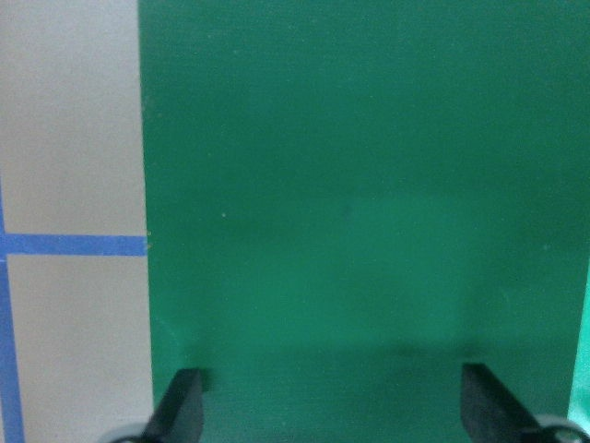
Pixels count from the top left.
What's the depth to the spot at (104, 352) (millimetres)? The camera is 215mm from the spot at (104, 352).
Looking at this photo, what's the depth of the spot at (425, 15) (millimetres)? The spot at (425, 15) sits about 135mm away.
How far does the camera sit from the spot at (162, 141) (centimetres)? I'd say 13.5cm.
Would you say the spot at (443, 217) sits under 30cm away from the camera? yes
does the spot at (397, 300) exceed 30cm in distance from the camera no
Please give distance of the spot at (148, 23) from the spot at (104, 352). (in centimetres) About 16.1cm.
